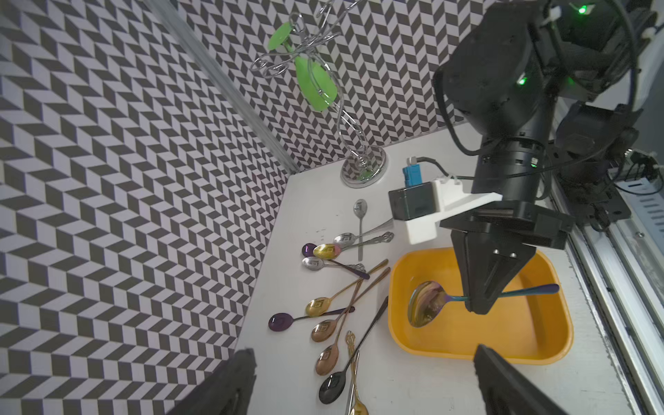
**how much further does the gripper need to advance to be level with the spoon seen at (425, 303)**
I'd say 4 in.

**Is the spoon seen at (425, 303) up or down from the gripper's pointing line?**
It's down.

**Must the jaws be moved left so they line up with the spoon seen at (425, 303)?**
No

